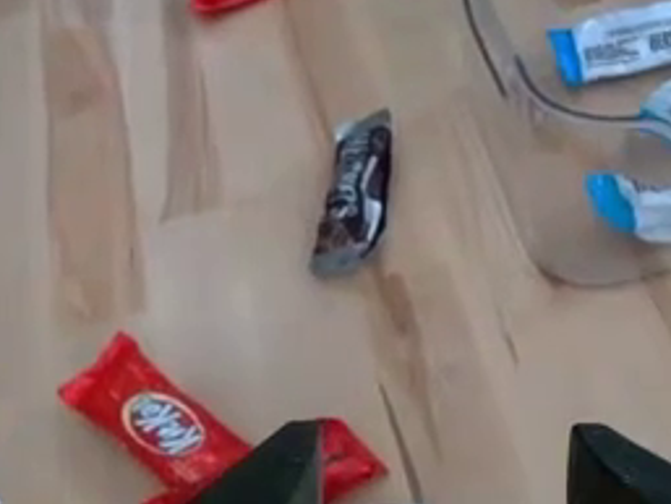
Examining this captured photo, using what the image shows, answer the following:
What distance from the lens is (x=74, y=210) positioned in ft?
1.375

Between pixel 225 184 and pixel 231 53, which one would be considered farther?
pixel 231 53

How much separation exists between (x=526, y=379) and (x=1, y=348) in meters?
0.224

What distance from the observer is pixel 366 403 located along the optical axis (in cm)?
33.2

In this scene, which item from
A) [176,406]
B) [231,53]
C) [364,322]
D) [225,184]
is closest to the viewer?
[176,406]

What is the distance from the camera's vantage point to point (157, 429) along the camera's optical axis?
32.0 centimetres

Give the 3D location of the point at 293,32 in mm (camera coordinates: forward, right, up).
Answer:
(480, -22, 119)

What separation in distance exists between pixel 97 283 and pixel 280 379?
0.337 feet

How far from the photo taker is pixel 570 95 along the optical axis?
421 mm

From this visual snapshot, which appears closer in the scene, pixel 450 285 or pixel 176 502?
pixel 176 502

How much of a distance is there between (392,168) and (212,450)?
165 mm

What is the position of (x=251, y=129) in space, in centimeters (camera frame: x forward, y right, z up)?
(43.7, -4.1, 6.1)

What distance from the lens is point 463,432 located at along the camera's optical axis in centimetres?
31.9

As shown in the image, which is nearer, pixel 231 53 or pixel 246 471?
pixel 246 471

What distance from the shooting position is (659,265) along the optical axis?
1.152 ft

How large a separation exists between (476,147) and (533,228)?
5.7 centimetres

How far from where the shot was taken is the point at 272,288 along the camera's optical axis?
37.3cm

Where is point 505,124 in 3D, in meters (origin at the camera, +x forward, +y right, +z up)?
(0.416, 0.083, 0.062)

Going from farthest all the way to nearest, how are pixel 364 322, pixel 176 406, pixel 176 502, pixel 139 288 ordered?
1. pixel 139 288
2. pixel 364 322
3. pixel 176 406
4. pixel 176 502

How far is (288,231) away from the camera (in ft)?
1.288

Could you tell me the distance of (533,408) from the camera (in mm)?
321

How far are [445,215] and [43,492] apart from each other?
205 mm

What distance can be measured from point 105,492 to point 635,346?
216 millimetres
